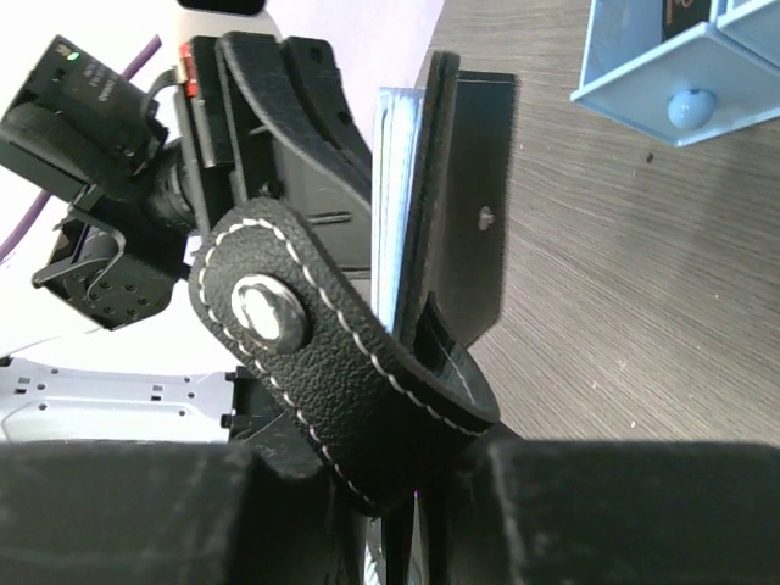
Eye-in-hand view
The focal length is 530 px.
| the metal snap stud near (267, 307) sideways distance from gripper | 1.2 centimetres to the left |
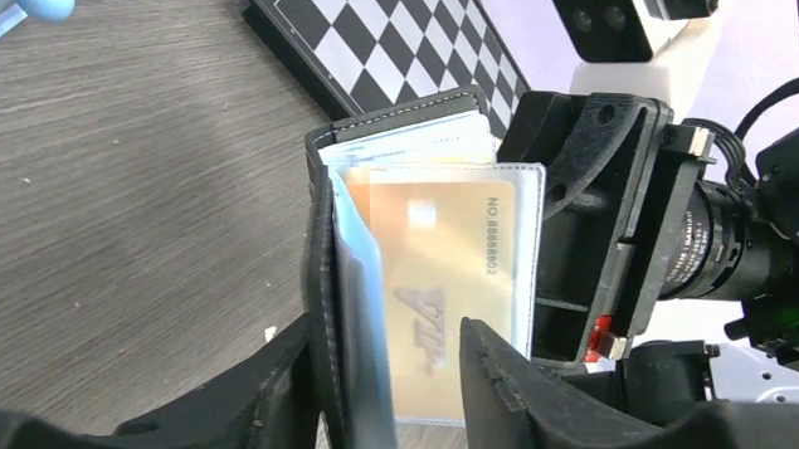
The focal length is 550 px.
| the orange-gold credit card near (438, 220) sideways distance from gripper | 1.4 centimetres to the right |
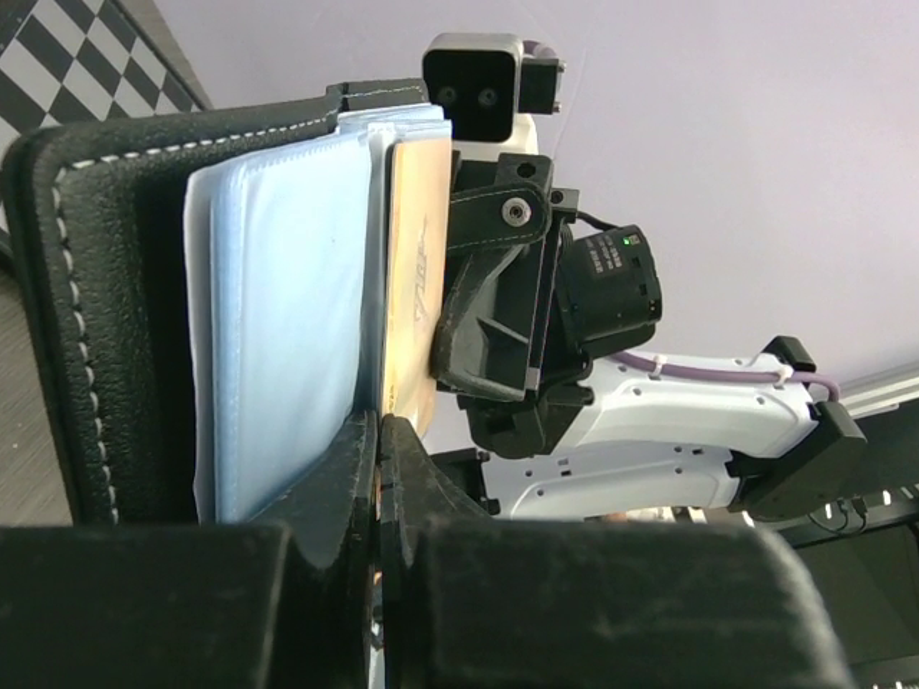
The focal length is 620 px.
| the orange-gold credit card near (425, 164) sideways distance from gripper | 1.3 centimetres to the right |
